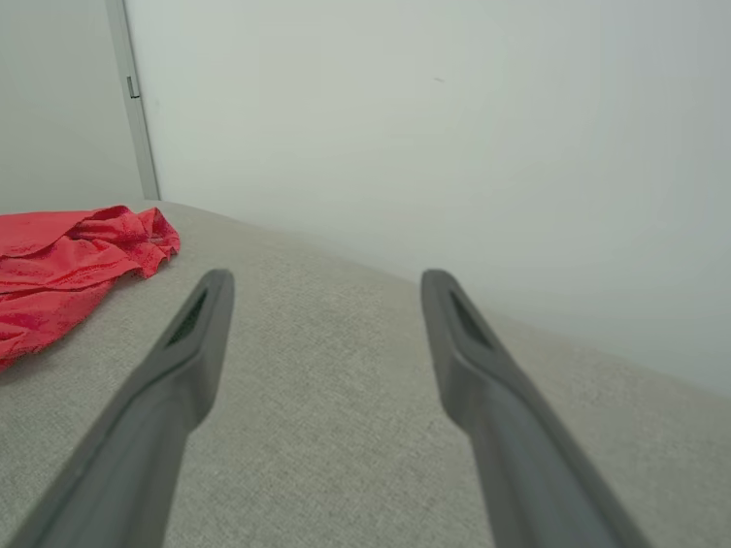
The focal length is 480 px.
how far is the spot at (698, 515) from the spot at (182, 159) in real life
31.9in

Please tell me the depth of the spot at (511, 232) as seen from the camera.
21.1in

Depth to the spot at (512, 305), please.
22.3in

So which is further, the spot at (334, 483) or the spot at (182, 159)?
The spot at (182, 159)

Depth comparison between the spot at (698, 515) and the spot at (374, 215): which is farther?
The spot at (374, 215)

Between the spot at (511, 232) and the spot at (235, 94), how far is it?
17.4in

